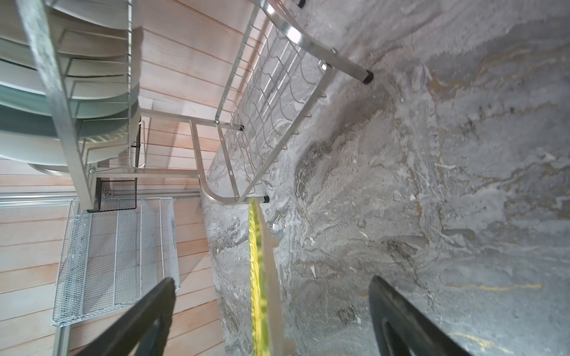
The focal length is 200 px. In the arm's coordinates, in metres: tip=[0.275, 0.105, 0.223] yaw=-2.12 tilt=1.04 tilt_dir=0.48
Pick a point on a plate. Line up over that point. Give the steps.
Plate: pixel (104, 106)
Spot straight below the gripper: (439, 226)
Error right in the picture ≈ -0.227 m
Error up in the picture ≈ 0.125 m
Picture right, in the arm's axes = (cos(yaw), sin(yaw)) = (cos(-2.12), sin(-2.12)) = (-0.522, -0.853)
Picture up, in the arm's axes = (-sin(yaw), cos(yaw)) = (0.853, -0.522)
Move = error right · picture right + error up · picture up = -0.227 · (-0.522, -0.853) + 0.125 · (0.853, -0.522) = (0.225, 0.128) m
Target = tip + move = (0.275, 0.105) + (0.225, 0.128) = (0.500, 0.233) m
Distance to move = √(0.225² + 0.128²) = 0.259 m
Lined up before moving (within 0.02 m)? 0.259 ≥ 0.02, so no
